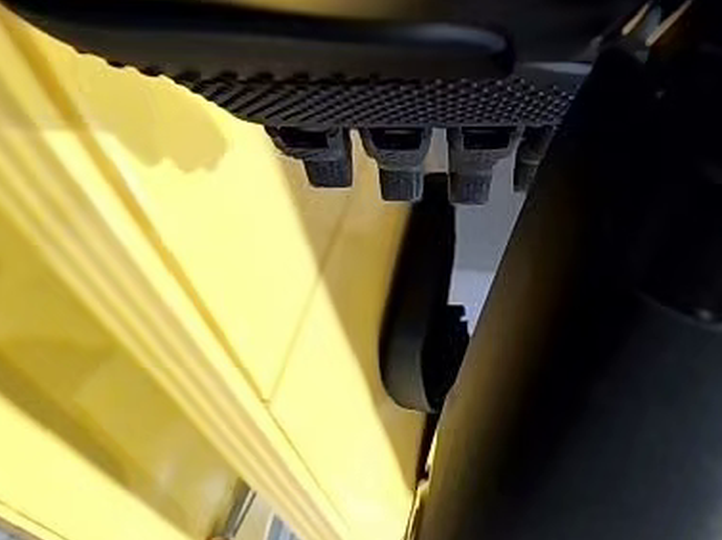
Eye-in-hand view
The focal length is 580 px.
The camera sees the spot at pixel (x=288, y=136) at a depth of 13.4 centimeters.
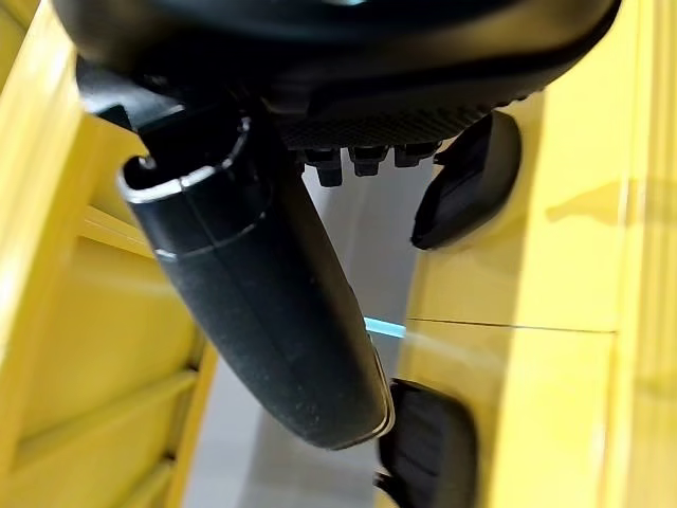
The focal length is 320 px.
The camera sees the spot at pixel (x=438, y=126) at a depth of 6.7 centimeters.
